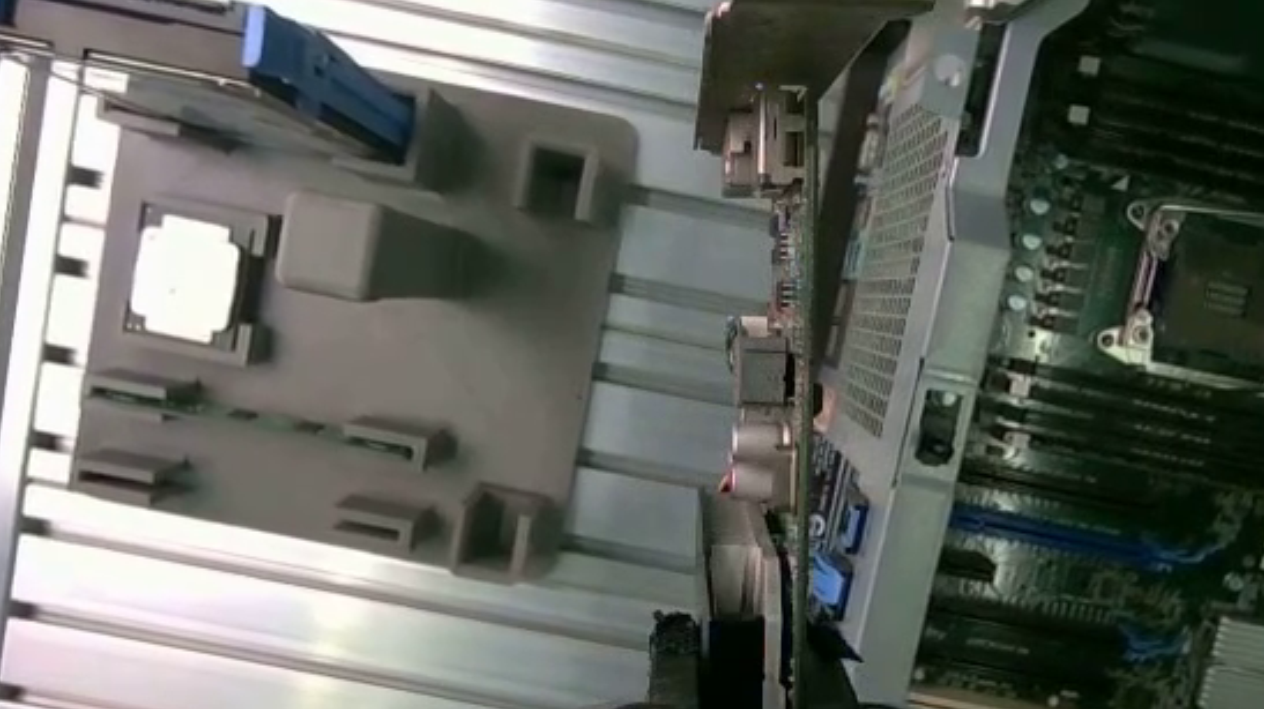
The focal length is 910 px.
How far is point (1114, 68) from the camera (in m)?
0.376
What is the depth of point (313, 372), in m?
0.398
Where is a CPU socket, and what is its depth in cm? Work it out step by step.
Pixel: (1228, 292)
Edges: (1203, 381), (1238, 211)
Span in the image = √((1238 - 1203)² + (381 - 211)²) = 174 px
True span ≈ 7.4 cm
Distance from the camera = focal length · true span / span in the image = 910 · 7.4 / 174 = 38.7 cm
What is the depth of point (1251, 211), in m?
0.385
